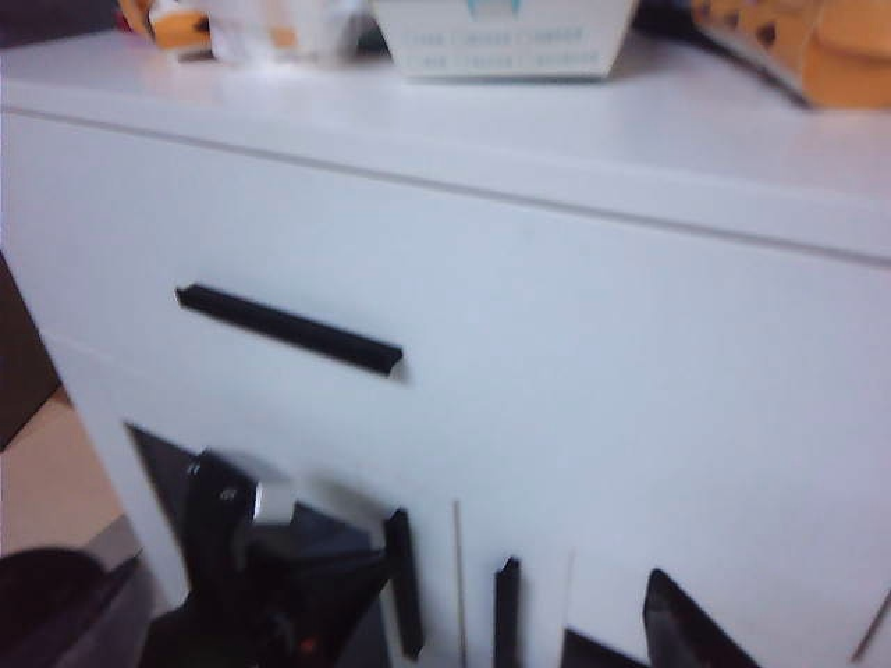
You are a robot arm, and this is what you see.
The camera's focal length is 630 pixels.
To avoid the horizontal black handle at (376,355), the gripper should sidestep right.
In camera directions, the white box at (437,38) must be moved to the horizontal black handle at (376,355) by 3.0 cm left, 15.4 cm down and 0.5 cm forward.
